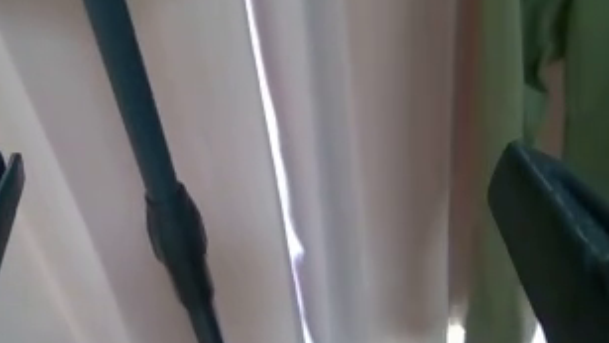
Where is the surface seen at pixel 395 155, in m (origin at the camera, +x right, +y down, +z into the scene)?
(0.095, -0.017, 0.727)

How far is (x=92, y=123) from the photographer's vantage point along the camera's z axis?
0.540 m

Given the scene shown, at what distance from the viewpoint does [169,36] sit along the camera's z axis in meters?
0.502

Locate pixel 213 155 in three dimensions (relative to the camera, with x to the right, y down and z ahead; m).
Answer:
(-0.085, -0.015, 0.590)

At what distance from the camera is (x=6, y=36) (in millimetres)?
459

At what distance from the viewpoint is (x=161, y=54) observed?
0.507 metres

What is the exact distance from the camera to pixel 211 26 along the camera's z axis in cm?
50.7

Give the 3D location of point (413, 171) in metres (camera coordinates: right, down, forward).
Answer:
(0.119, 0.000, 0.760)

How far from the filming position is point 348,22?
0.585m

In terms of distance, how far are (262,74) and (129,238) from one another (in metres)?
0.221

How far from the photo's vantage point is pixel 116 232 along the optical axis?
619mm

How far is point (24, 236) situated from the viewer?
0.567 metres

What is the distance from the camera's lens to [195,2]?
491 mm
